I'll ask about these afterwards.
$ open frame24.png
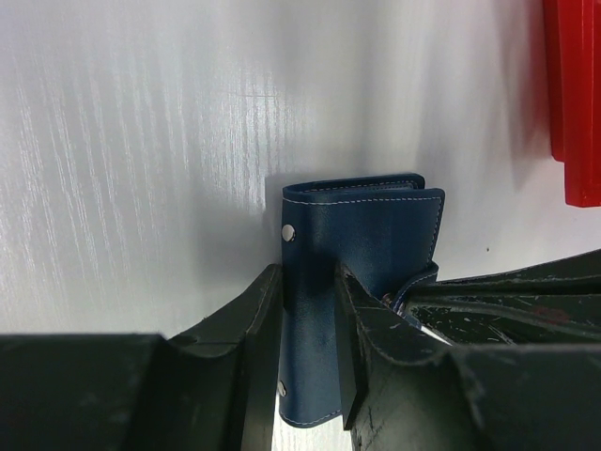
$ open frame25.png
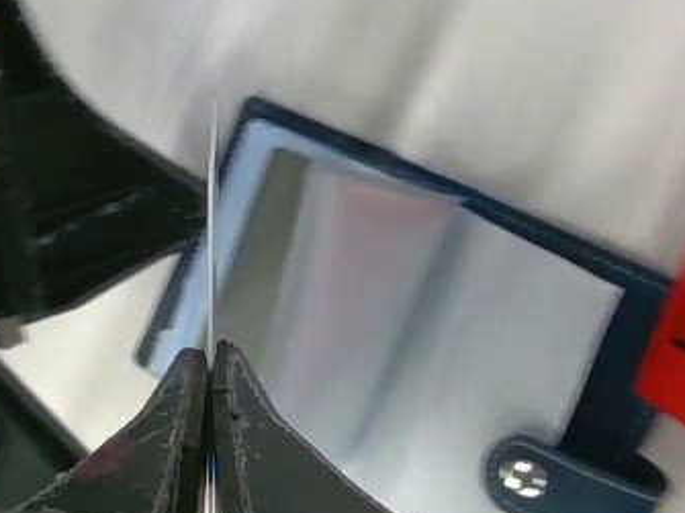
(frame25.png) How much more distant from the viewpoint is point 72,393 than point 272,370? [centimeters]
5.6 cm.
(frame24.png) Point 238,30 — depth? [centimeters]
11.6 cm.
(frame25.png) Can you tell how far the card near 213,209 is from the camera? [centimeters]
27.7 cm.
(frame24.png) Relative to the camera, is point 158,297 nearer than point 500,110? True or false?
True.
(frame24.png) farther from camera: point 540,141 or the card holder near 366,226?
Point 540,141.
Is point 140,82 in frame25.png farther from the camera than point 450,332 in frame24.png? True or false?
True.
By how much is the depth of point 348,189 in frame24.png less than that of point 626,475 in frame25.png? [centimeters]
6.9 cm.
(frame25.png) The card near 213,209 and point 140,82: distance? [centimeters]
6.2 cm.
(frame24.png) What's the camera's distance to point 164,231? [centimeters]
12.5 cm.
